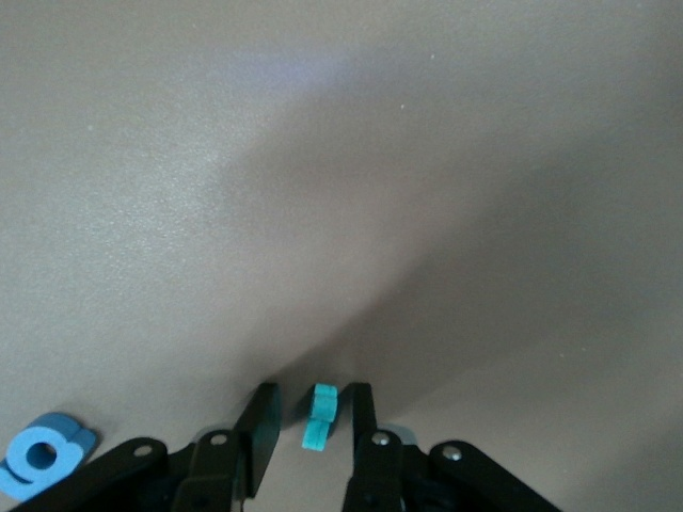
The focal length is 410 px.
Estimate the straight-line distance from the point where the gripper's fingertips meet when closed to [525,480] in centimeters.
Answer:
9.2

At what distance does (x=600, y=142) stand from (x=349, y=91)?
90mm

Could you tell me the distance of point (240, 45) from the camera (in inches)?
5.30

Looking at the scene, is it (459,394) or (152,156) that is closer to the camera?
(152,156)

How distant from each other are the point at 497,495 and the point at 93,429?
5.82 inches

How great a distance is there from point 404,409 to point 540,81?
129 mm

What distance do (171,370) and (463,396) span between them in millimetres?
113

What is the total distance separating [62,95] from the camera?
13.6cm

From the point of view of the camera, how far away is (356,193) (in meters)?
0.14

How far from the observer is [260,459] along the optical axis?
0.434ft

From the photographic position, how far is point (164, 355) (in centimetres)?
15.4

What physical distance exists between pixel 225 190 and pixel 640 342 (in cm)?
16.7

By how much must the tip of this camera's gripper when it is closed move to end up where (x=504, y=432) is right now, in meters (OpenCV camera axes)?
(0.075, 0.010, 0.000)

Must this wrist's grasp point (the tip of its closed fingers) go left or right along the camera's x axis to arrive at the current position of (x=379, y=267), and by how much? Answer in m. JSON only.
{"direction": "right", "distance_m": 0.024}

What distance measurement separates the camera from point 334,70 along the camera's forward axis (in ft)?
0.45

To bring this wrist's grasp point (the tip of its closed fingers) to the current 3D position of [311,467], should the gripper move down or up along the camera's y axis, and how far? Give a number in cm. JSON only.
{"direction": "down", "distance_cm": 2.4}

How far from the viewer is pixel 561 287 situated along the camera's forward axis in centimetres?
15.3

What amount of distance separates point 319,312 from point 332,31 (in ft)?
0.32

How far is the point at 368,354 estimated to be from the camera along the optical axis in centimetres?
15.6

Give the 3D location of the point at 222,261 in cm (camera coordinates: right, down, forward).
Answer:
(-4.4, 0.1, 14.8)

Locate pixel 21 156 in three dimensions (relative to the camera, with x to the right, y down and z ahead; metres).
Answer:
(-0.110, -0.035, 0.139)

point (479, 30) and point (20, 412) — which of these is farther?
point (20, 412)

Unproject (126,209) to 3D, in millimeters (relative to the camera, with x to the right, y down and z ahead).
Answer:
(-76, -17, 143)

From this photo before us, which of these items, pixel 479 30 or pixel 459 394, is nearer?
pixel 479 30

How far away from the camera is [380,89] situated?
13.8 cm
